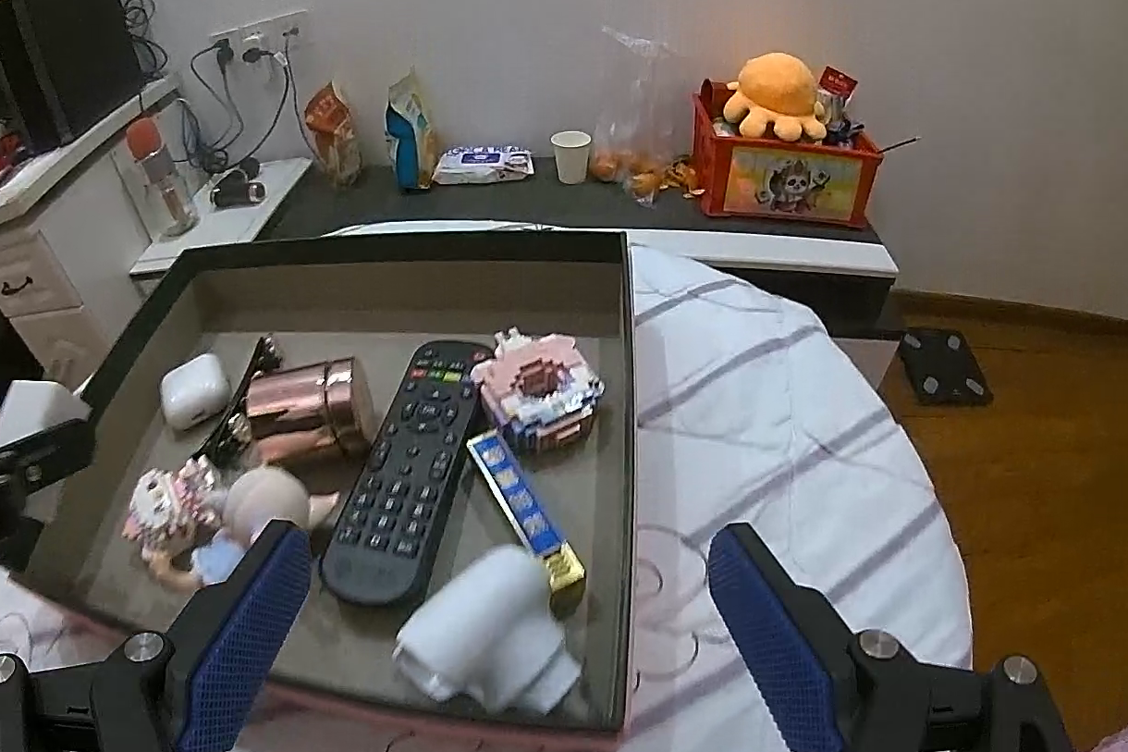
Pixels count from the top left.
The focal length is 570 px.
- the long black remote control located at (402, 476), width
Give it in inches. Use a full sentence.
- The width of the long black remote control located at (402, 476) is 1.7 inches.
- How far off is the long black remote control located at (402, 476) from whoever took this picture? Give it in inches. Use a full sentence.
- The camera is separated from the long black remote control located at (402, 476) by 9.5 inches.
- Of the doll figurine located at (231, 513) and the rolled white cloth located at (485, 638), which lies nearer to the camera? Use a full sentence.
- The doll figurine located at (231, 513) and the rolled white cloth located at (485, 638) differ in depth, and the closer of them is the rolled white cloth.
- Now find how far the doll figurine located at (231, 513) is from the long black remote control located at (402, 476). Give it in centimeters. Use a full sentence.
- The direct distance between the long black remote control located at (402, 476) and the doll figurine located at (231, 513) works out to 7.6 centimeters.
